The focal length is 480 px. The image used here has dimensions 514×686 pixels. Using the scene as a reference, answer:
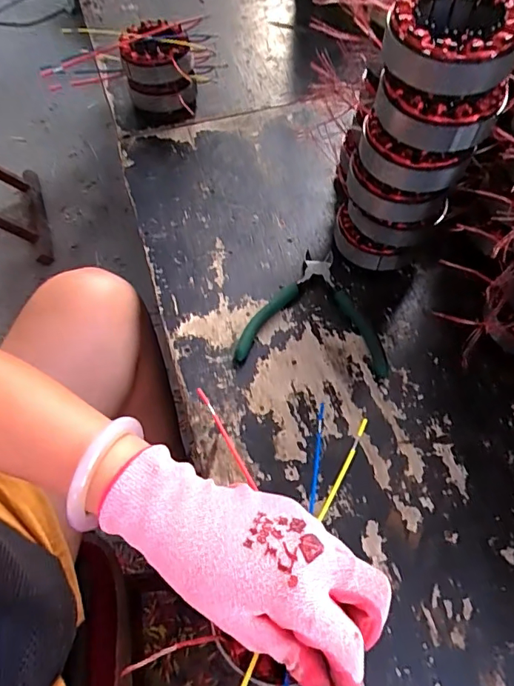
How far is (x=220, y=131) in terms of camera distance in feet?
2.04

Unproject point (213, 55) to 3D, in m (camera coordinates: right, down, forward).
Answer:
(-0.056, -0.373, 0.627)

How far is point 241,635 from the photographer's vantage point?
9.86 inches

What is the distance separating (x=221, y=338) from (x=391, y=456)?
181mm

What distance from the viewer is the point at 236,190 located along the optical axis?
56.1 cm

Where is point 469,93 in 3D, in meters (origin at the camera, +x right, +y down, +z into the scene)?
(0.139, -0.163, 0.316)

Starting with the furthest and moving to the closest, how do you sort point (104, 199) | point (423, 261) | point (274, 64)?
point (104, 199), point (274, 64), point (423, 261)

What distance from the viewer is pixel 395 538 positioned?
35.4 centimetres

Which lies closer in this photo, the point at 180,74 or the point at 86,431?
the point at 86,431

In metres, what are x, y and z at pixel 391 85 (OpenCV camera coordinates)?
(0.096, -0.183, 0.343)

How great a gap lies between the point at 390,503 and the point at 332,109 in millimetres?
404

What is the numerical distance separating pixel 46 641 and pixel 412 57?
1.604 feet

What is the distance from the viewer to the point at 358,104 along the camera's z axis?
0.51m

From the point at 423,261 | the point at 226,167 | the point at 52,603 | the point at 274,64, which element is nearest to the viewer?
the point at 52,603

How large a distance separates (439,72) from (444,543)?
322 mm

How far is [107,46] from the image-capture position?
2.128 ft

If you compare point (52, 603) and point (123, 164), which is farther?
point (123, 164)

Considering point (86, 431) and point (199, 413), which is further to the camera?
point (199, 413)

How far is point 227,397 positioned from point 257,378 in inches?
1.31

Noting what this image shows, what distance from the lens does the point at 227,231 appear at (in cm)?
52.5

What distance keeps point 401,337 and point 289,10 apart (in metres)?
0.65

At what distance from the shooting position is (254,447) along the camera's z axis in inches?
15.37

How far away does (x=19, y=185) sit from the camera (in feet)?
4.61
